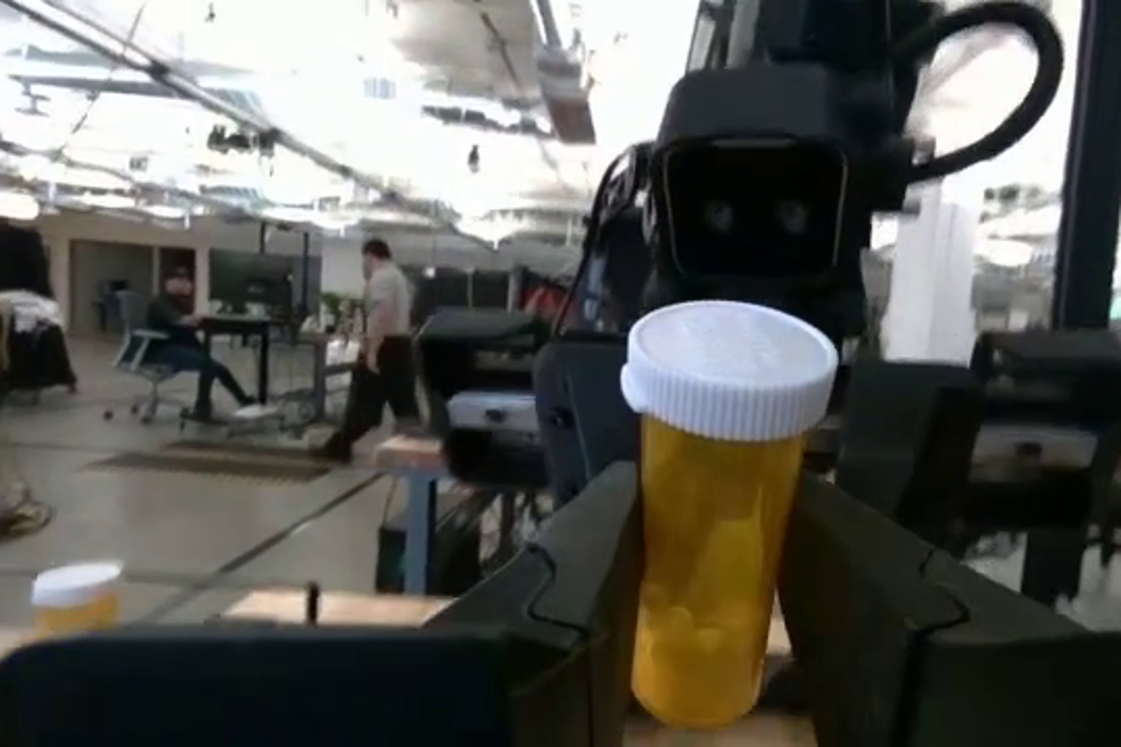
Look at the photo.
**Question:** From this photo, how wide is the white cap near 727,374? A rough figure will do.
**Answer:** Something like 25 mm.

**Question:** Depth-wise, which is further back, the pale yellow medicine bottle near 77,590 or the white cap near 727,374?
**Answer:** The pale yellow medicine bottle, I'd say.

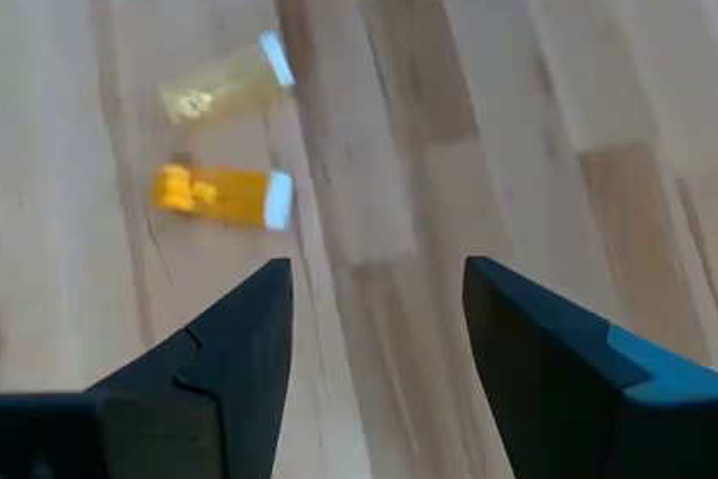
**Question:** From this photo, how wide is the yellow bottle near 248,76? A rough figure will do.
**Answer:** Something like 26 mm.

